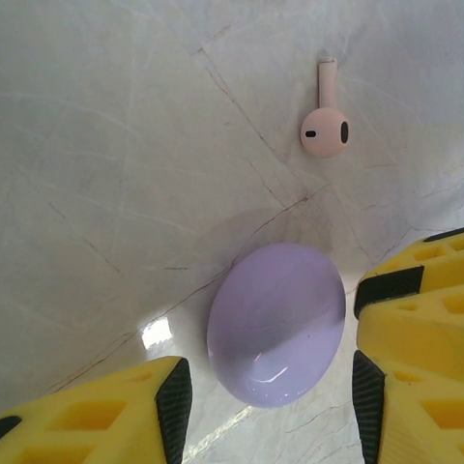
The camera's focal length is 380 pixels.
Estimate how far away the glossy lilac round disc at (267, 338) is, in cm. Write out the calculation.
Real size ≈ 4.8 cm
Edge pixels: (233, 396), (319, 252)
Size in the image = √((319 - 233)² + (396 - 252)²) = 168 px
Depth = focal length × real size / size in the image = 380 × 4.8 / 168 = 10.9 cm
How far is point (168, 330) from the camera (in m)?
0.101
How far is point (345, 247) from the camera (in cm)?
15.2
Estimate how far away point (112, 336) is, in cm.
9.0
